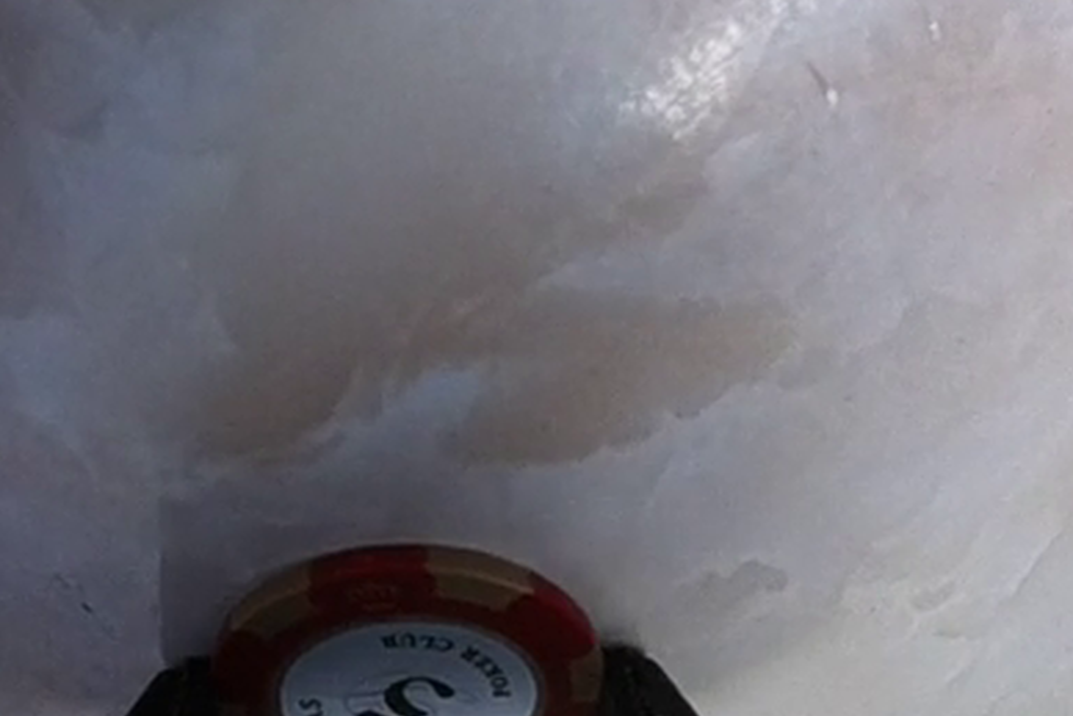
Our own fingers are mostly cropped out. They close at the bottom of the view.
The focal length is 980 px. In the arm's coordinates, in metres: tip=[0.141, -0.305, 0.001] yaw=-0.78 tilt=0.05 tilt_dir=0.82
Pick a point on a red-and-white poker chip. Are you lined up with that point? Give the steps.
Red-and-white poker chip: at (380, 673)
Where the gripper would land: (404, 709)
Error right in the image ≈ -0.002 m
Error up in the image ≈ 0.009 m
Image right, in the arm's axes = (cos(yaw), sin(yaw)) = (cos(-0.78), sin(-0.78)) = (0.711, -0.703)
Image up, in the arm's axes = (-sin(yaw), cos(yaw)) = (0.703, 0.711)
Move = error right * image right + error up * image up = -0.002 * (0.711, -0.703) + 0.009 * (0.703, 0.711) = (0.005, 0.008) m
Target = tip + move = (0.141, -0.305) + (0.005, 0.008) = (0.146, -0.297) m
Distance to move = sqrt(0.005^2 + 0.008^2) = 0.009 m
Lined up (within 0.02 m)? 0.009 < 0.02, so yes
